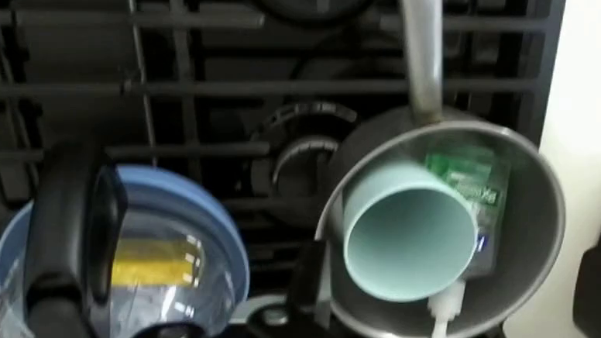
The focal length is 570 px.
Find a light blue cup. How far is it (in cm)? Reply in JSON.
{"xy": [409, 220], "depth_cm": 45.5}
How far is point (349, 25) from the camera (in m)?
0.439
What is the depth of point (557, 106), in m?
0.527
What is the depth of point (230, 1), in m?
0.415
